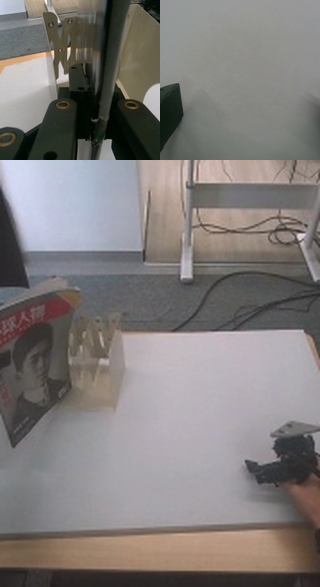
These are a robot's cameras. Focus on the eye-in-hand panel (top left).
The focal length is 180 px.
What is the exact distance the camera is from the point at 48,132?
0.06m

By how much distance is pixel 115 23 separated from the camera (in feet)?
0.16

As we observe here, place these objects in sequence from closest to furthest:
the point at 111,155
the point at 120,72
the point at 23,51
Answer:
the point at 111,155 < the point at 120,72 < the point at 23,51

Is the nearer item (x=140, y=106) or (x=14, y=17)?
(x=140, y=106)

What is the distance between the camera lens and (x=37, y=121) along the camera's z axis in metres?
0.33

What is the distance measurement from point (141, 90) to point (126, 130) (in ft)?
0.91

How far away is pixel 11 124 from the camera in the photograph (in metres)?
0.32

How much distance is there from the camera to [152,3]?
1.78m

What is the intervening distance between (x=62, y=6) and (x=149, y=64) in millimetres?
1862

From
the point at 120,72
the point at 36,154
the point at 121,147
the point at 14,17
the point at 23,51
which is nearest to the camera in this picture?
the point at 36,154

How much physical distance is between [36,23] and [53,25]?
1.56m

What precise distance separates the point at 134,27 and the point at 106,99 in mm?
284

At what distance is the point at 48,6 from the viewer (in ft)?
5.99

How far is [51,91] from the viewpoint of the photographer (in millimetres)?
359

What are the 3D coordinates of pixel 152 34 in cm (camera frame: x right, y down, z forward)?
(11.2, -7.1, 27.4)

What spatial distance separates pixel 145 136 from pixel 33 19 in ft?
6.00

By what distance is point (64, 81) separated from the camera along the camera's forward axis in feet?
1.26

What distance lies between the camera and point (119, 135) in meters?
0.08

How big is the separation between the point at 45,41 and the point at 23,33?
237 millimetres

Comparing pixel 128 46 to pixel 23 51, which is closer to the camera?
pixel 128 46

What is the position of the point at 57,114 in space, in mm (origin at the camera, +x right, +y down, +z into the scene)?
(-9, 14, 72)

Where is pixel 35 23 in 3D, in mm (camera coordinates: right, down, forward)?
(-439, -558, 1699)

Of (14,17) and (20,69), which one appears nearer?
(20,69)
